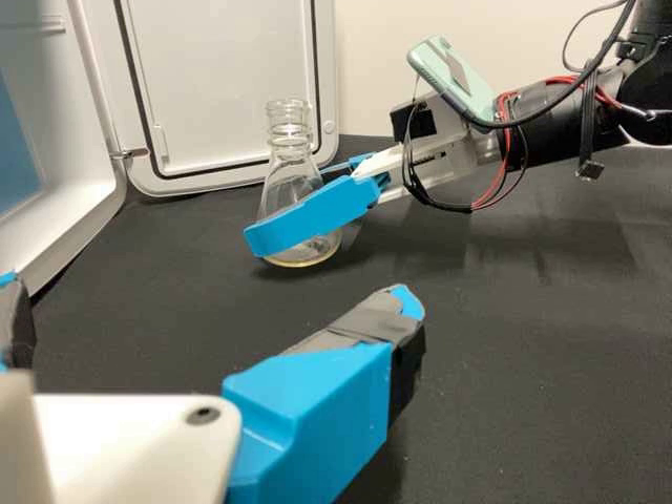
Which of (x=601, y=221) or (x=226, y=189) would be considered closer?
(x=601, y=221)

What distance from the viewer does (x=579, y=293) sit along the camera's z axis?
0.364m

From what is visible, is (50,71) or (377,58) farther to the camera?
(377,58)

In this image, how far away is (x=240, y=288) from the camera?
38.6 cm

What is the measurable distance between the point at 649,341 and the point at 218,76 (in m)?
0.479

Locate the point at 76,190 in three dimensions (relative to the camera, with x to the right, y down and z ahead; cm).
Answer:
(-27.7, -6.8, 51.2)

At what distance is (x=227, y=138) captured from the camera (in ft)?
1.856

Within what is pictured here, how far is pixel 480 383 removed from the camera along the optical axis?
0.284 meters

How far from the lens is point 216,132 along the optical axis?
0.558 metres

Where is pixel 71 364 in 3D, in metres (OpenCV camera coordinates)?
(-0.171, 0.073, 0.311)

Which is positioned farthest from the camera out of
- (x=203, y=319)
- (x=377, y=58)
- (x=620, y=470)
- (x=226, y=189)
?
(x=377, y=58)

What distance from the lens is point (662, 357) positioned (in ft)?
0.982

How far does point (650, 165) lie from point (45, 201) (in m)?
0.723

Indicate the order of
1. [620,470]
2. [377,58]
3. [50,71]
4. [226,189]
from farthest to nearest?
[377,58]
[226,189]
[50,71]
[620,470]

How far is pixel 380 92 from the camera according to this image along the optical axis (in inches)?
29.18

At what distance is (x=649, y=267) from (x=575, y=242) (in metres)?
0.062

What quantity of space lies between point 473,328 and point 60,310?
312mm

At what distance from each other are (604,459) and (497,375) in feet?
0.226

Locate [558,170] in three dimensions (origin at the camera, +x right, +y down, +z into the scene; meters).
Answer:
(0.290, -0.108, 0.613)

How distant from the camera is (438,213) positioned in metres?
0.506

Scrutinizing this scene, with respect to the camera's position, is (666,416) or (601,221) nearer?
(666,416)

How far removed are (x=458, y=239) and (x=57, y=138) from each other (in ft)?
1.387

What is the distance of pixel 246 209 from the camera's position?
534mm
